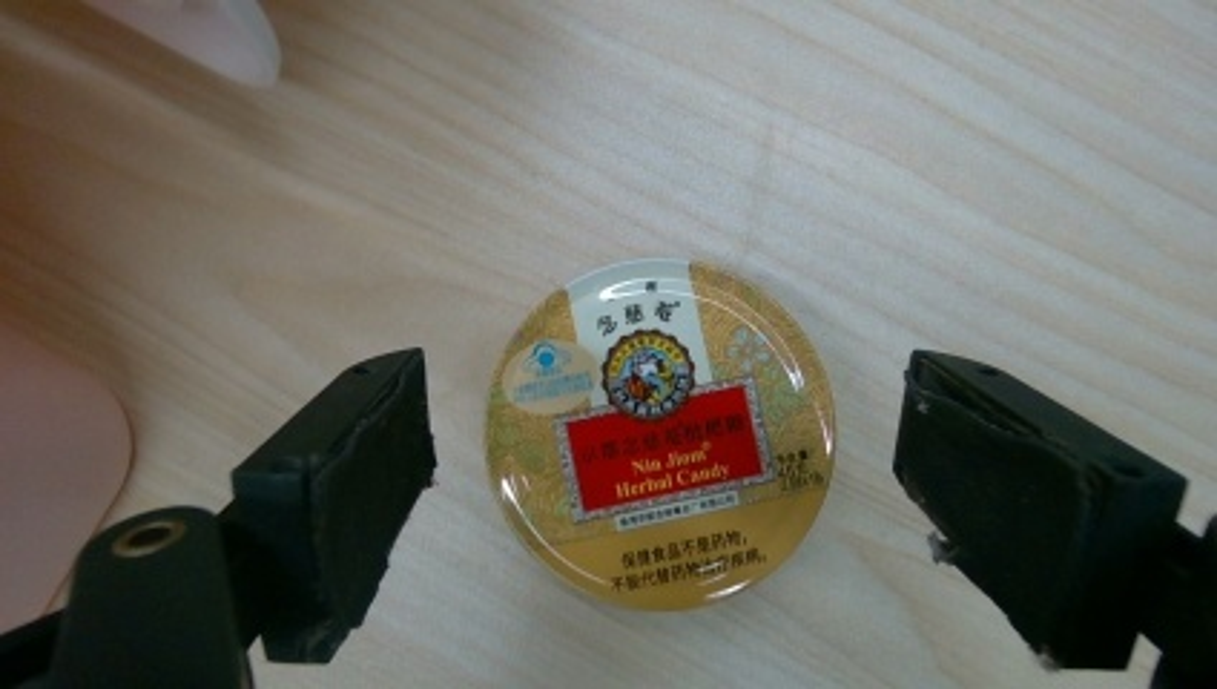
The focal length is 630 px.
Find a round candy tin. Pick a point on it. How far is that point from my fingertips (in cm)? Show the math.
Where the fingertips would meet: pixel (656, 380), depth ≈ 11.2 cm
Round candy tin: pixel (661, 409), depth ≈ 12.3 cm
Ahead = object depth − fingertip depth = 12.3 − 11.2 = 1.1 cm
Right of the fingertips ≈ 0.2 cm
Down from the fingertips ≈ 0.6 cm
Total distance = √(ahead² + right² + down²) = √(1.1² + 0.2² + 0.6²) = 1.3 cm
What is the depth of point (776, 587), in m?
0.145
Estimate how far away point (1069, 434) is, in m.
0.066
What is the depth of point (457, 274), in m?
0.149
